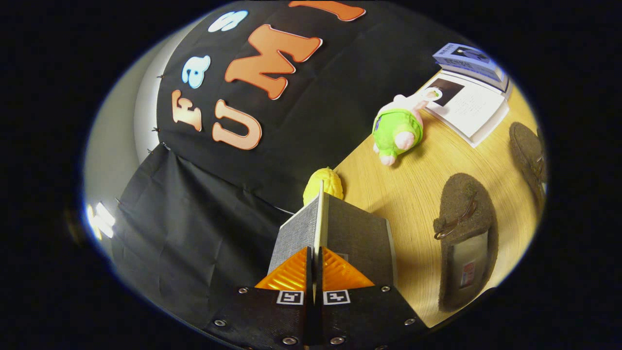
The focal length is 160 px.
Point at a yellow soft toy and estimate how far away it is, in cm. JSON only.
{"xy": [333, 188], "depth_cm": 48.4}
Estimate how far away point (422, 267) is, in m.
0.17
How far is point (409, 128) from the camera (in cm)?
25.0
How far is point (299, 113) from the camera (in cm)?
61.4
